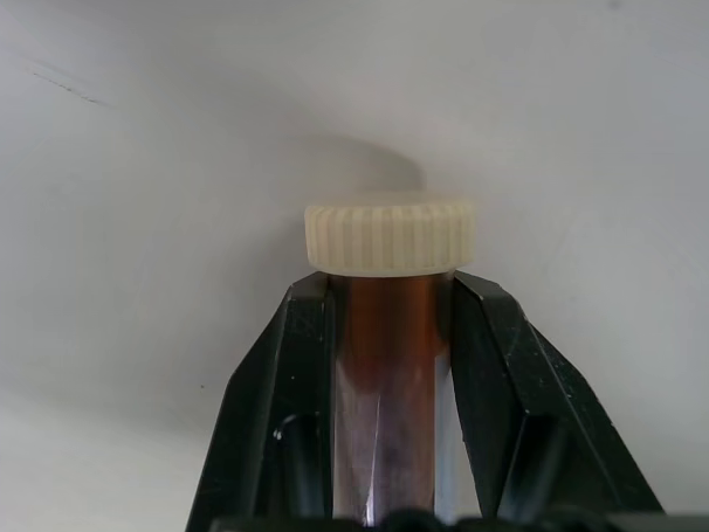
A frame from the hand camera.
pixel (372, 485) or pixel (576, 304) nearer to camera pixel (372, 485)
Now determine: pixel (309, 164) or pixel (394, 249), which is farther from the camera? pixel (309, 164)
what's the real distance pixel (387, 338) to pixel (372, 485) ~1.3 in
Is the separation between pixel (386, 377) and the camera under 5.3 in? yes
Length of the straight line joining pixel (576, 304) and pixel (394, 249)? ~2.4 in
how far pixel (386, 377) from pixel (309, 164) ~1.9 in
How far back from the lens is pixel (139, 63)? ~3.7 in
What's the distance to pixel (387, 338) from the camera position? ~3.3 in
